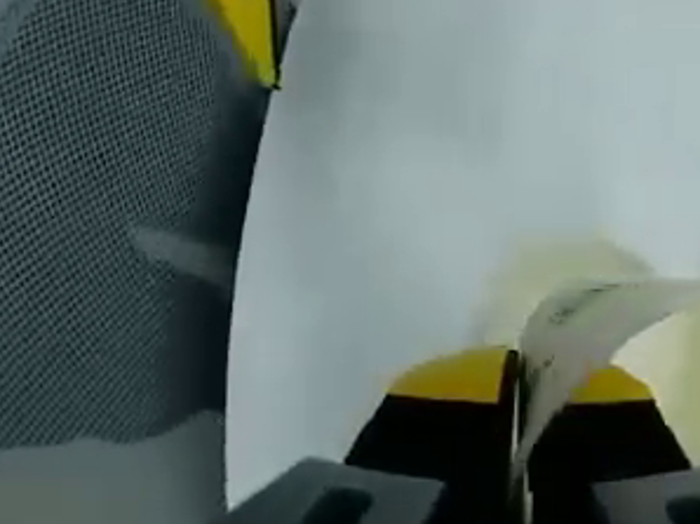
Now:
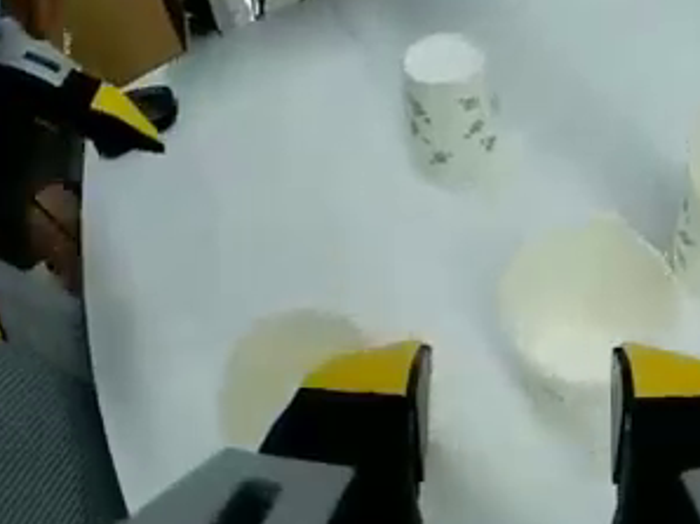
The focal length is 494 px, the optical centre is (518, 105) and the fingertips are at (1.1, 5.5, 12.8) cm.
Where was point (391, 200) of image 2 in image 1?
[687, 121]
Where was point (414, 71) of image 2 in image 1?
out of view
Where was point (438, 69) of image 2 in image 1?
out of view
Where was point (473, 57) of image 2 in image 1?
out of view
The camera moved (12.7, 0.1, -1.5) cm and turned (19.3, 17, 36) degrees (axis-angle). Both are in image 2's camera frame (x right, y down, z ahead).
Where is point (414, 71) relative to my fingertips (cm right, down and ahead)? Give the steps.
Match in image 1: out of view, so can't triangulate
Depth ≈ 29.3 cm
Right of the camera = (x - centre x) * depth / focal length = (414 - 518) * 29.3 / 494 = -6.2 cm
Down from the camera = (y - centre y) * depth / focal length = (71 - 105) * 29.3 / 494 = -2.0 cm
Offset = (right, down, depth) - fingertips = (-6.2, -2.0, 29.3) - (1.1, 5.5, 12.8) = (-7.3, -7.5, 16.5) cm
Between the fingers? no
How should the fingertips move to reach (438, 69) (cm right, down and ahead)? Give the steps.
Match in image 1: out of view, so can't triangulate
Depth ≈ 29.4 cm
Right of the camera = (x - centre x) * depth / focal length = (438 - 518) * 29.4 / 494 = -4.8 cm
Down from the camera = (y - centre y) * depth / focal length = (69 - 105) * 29.4 / 494 = -2.1 cm
Offset = (right, down, depth) - fingertips = (-4.8, -2.1, 29.4) - (1.1, 5.5, 12.8) = (-5.9, -7.6, 16.6) cm
Between the fingers? no
